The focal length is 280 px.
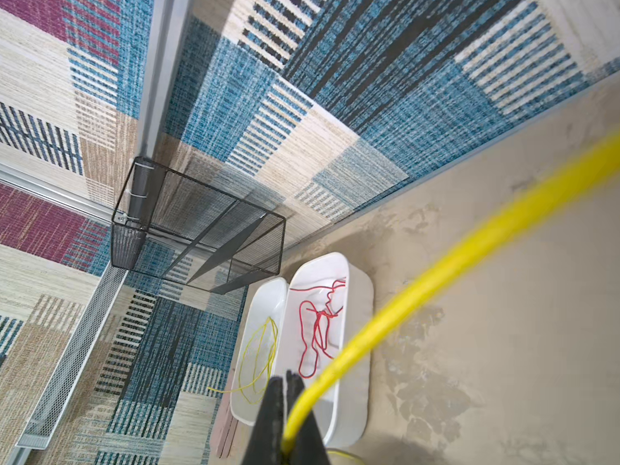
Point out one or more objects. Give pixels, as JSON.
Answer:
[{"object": "yellow cable", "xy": [450, 256]}]

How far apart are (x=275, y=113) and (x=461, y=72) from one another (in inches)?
9.33

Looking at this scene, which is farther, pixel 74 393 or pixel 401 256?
pixel 74 393

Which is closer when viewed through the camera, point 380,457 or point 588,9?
point 588,9

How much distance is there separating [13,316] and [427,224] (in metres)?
0.890

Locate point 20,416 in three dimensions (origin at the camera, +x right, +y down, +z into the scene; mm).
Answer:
(-635, 378, 549)

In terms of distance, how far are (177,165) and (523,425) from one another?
23.90 inches

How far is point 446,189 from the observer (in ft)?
1.298

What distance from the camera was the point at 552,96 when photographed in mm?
342

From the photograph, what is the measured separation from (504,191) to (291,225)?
1.411 ft

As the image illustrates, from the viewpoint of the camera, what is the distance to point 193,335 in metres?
0.805

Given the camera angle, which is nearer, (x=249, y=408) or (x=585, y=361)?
(x=585, y=361)

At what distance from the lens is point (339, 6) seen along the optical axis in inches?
11.60

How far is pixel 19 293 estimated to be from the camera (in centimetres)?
60.1

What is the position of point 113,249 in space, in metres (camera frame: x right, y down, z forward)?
(-0.396, 0.032, 0.525)

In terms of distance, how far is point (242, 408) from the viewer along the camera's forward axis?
518 mm

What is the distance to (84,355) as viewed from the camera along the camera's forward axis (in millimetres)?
605

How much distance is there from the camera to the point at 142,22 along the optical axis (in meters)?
0.318
